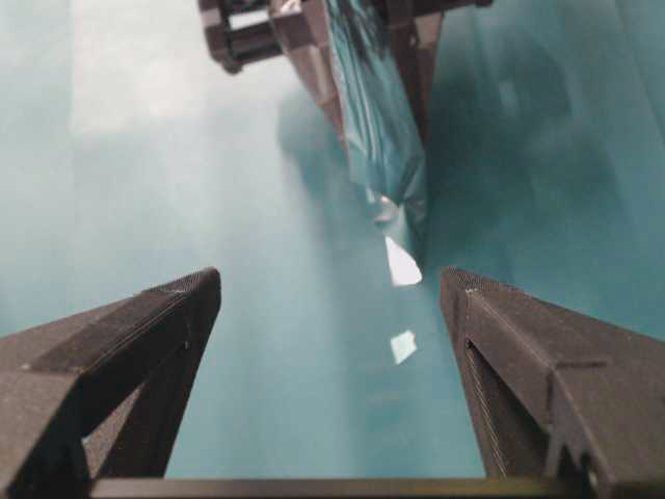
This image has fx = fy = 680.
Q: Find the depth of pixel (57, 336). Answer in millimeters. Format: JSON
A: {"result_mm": 106}
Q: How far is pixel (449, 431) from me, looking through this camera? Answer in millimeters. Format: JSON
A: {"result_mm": 335}
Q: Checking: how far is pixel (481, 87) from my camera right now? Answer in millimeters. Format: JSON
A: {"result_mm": 383}
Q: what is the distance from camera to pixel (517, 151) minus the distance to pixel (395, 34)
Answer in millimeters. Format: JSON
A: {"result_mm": 55}
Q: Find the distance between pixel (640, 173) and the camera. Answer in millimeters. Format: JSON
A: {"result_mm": 349}
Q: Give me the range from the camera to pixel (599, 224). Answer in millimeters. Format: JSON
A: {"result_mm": 346}
